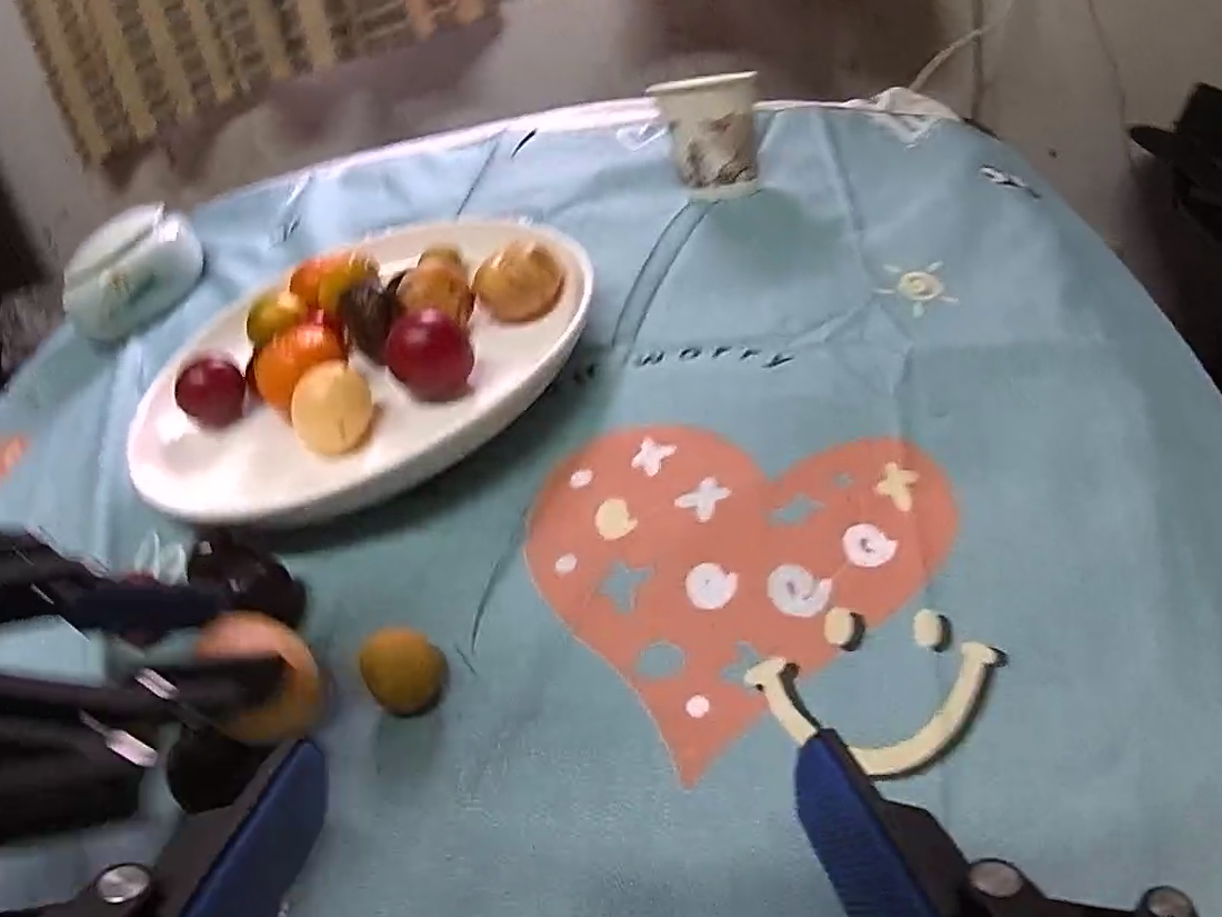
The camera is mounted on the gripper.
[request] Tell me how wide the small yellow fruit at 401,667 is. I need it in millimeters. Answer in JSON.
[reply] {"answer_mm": 29}
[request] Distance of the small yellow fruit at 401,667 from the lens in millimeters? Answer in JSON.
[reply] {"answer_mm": 208}
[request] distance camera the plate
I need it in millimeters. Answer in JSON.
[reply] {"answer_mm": 304}
